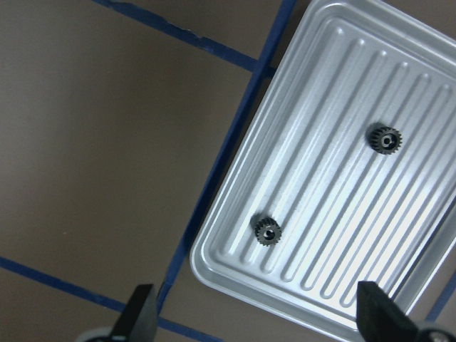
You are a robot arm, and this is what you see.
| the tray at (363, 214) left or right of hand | Right. |
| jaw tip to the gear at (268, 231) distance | 12.2 cm. |
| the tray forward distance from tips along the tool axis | 12.6 cm. |
